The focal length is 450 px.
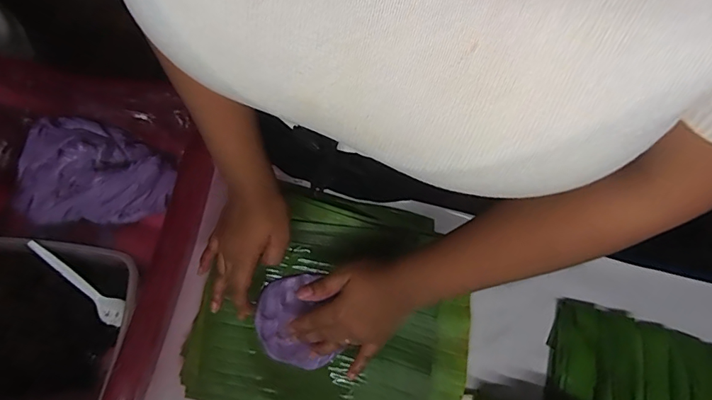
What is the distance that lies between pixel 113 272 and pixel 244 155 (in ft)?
0.783

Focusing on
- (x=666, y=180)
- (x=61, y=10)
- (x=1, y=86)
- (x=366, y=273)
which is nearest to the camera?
(x=666, y=180)

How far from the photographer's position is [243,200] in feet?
1.427

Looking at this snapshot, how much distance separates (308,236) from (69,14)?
1.126 m

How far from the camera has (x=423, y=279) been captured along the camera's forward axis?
0.409m

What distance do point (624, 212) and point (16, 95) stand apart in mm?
629

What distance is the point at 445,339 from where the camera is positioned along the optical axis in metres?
0.526

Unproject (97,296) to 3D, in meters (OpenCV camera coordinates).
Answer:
(-0.295, 0.110, 0.504)

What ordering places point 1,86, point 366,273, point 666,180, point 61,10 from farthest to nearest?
1. point 61,10
2. point 1,86
3. point 366,273
4. point 666,180

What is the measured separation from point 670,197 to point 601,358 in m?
0.308

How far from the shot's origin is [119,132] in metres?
0.549

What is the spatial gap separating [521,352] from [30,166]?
2.039 ft

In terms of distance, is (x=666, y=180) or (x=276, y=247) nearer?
(x=666, y=180)

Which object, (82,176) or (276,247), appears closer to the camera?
(276,247)

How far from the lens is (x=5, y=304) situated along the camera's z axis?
0.481m

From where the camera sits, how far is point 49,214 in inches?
20.58

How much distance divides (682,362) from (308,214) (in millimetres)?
445

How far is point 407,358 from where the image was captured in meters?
0.507

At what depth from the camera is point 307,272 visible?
0.528 metres

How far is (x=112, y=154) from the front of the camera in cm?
54.0

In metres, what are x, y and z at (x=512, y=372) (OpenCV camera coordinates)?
(0.177, 0.197, 0.536)

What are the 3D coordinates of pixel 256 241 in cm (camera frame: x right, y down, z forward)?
(-9.9, 4.1, 44.6)

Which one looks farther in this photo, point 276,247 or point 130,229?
point 130,229
